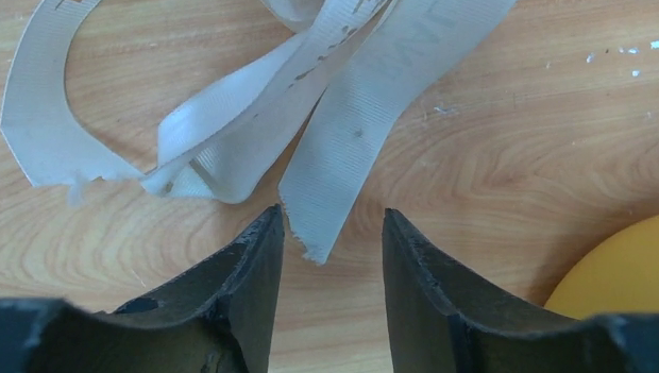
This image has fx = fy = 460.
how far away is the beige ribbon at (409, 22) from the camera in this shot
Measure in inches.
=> 4.2 inches.
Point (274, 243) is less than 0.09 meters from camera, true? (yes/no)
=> No.
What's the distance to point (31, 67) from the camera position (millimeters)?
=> 134 millimeters.
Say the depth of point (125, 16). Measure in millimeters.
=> 135 millimeters.
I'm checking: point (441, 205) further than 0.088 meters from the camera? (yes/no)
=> Yes.
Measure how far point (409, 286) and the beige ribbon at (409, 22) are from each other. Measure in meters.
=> 0.061 meters.
